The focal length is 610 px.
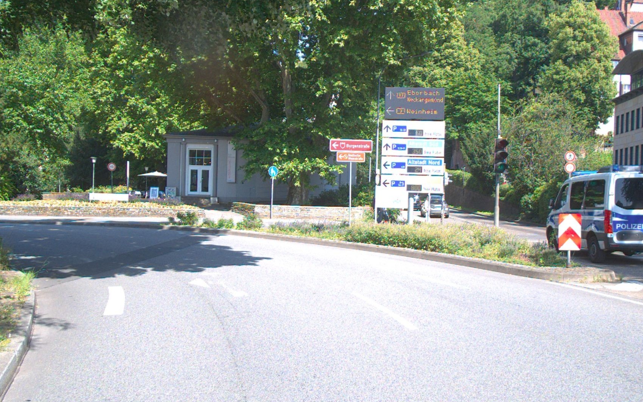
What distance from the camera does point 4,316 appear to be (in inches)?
283

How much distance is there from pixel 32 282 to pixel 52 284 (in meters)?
1.10

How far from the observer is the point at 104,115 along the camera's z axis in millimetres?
69666

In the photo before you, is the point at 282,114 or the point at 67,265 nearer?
the point at 67,265

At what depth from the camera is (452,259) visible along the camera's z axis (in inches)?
610

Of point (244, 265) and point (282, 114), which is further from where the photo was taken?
point (282, 114)

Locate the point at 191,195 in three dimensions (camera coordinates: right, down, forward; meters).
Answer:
(-10.19, -0.39, 48.07)

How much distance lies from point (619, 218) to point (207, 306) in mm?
11153

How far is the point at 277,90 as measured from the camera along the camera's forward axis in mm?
43008

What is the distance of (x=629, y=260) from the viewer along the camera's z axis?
16560 millimetres

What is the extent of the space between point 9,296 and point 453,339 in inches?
240

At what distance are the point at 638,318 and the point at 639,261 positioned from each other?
30.1 ft

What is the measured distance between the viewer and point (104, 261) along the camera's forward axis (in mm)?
15217

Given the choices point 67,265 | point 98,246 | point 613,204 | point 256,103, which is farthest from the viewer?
point 256,103

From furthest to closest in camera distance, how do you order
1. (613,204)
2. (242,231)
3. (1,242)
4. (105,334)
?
(242,231)
(613,204)
(1,242)
(105,334)

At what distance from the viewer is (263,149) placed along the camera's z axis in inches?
1641

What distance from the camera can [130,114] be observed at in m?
69.5

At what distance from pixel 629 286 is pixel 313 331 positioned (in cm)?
724

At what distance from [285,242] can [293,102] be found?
806 inches

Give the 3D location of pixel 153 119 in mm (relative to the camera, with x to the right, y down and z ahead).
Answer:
(-18084, -8351, 65856)

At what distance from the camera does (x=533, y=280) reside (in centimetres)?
1226

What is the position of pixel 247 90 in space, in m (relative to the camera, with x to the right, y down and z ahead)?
(-5.05, -7.20, 41.90)

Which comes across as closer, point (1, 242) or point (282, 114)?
point (1, 242)
